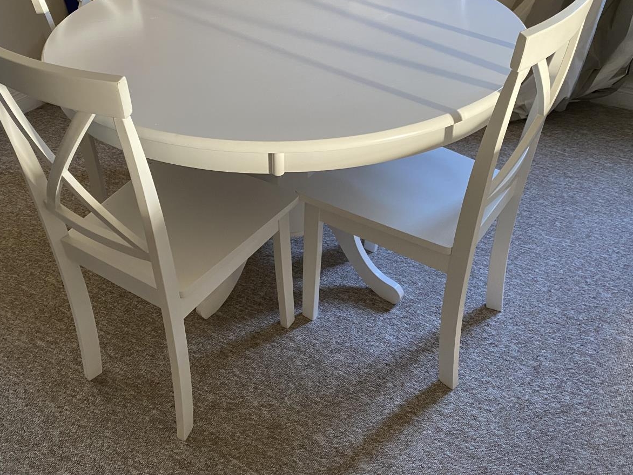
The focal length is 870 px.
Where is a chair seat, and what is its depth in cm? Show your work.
Position in the image: (190, 220)
Opposite edges: (67, 245), (296, 198)
Span in pixels = sqrt((296 - 67)^2 + (245 - 198)^2) = 234 px
Physical span: about 46.9 cm
Distance = focal length * physical span / span in pixels = 870 * 46.9 / 234 = 174.4 cm
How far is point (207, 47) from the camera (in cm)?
178.1
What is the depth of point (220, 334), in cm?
200.1
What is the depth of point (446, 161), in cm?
189.4
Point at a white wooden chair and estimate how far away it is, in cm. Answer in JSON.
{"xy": [449, 189], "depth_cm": 180.9}
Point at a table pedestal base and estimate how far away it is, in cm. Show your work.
Position in the image: (343, 240)
Opposite edges: (203, 300), (375, 249)
Span in pixels = sqrt((375 - 203)^2 + (300 - 249)^2) = 179 px
Physical span: about 42.4 cm
Distance = focal length * physical span / span in pixels = 870 * 42.4 / 179 = 206.1 cm
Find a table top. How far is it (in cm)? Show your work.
Position in the image: (296, 62)
Opposite edges: (43, 56), (506, 62)
Span in pixels = sqrt((506 - 43)^2 + (62 - 56)^2) = 463 px
Physical span: about 92.4 cm
Distance = focal length * physical span / span in pixels = 870 * 92.4 / 463 = 173.6 cm
